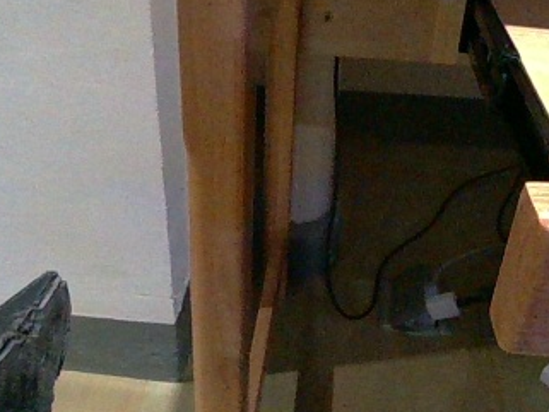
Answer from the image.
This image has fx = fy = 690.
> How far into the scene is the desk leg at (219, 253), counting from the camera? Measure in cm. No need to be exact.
44 centimetres.
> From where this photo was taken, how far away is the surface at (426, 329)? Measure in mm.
1136 millimetres.
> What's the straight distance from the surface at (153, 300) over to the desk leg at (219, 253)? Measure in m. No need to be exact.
0.51 metres.
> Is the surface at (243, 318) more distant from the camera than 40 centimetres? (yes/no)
Yes.
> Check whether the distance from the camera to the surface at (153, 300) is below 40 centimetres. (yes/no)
No.
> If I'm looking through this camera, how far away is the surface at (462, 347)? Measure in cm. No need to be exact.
110 centimetres.
